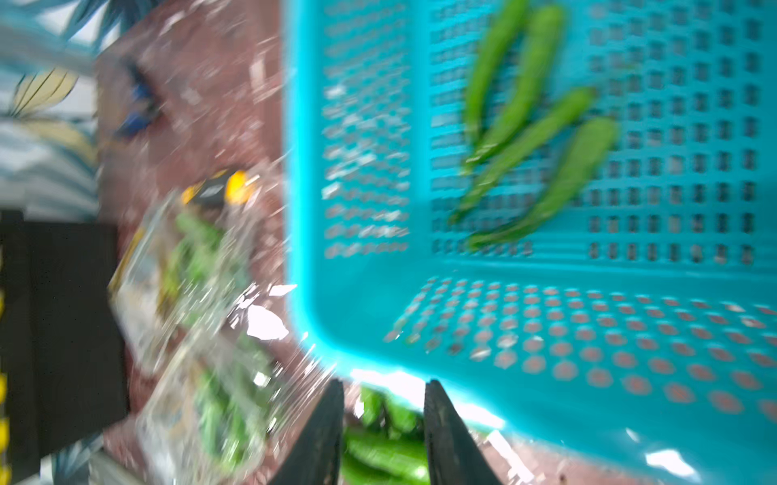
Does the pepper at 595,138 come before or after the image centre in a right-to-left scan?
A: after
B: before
B
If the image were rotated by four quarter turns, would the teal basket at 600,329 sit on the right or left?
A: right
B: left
A
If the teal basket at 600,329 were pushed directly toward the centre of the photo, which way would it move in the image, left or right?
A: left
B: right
A
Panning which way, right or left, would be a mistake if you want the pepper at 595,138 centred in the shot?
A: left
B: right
A
